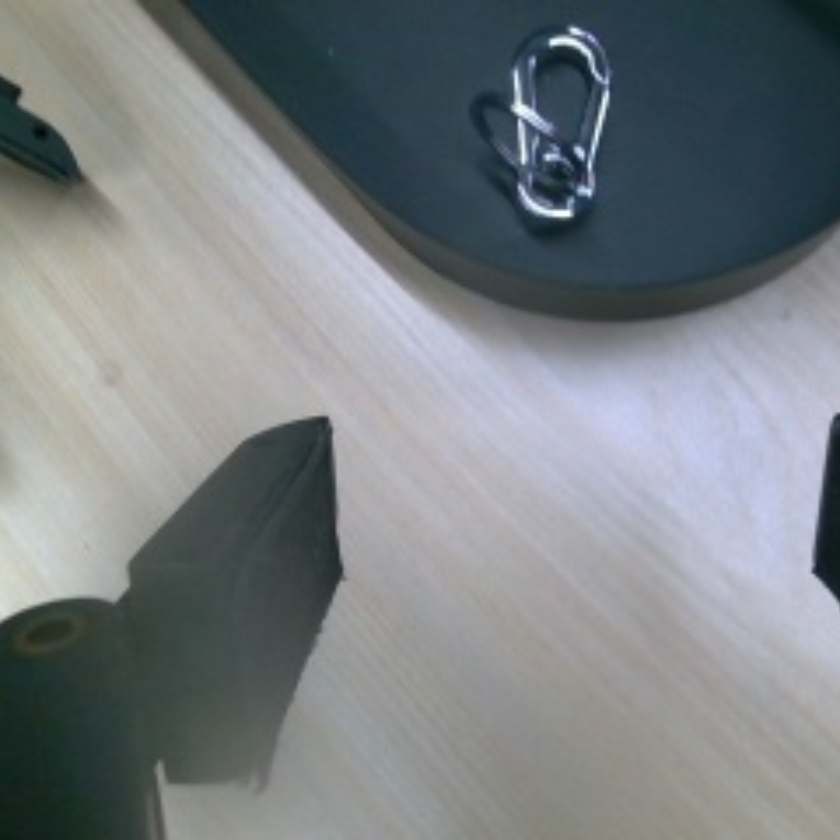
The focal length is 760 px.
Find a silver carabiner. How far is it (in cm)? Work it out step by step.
Location: (554, 166)
Edge pixels: (473, 109), (601, 130)
Size in pixels = sqrt((601 - 473)**2 + (130 - 109)**2) = 130 px
True size ~ 3.2 cm
Depth = focal length * true size / size in pixels = 760 * 3.2 / 130 = 18.7 cm
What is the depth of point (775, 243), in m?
0.179
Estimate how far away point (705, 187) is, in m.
0.181
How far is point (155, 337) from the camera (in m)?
0.185
